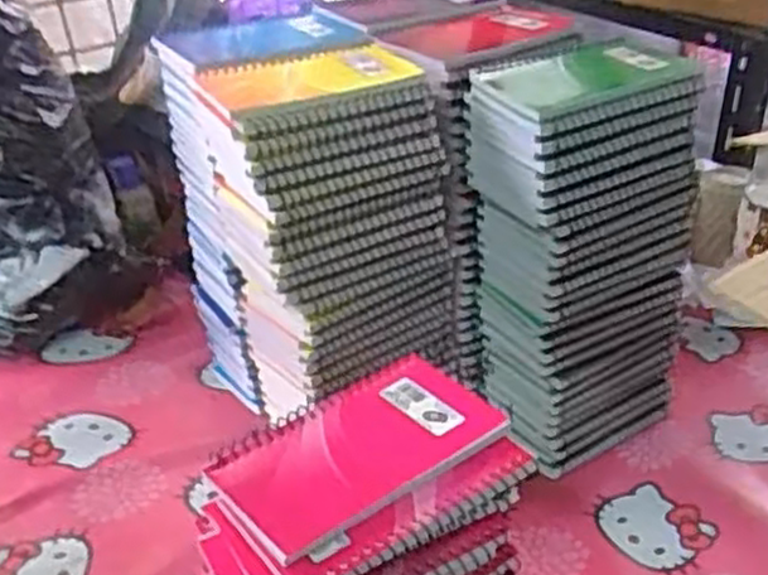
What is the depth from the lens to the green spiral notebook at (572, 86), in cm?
62.2
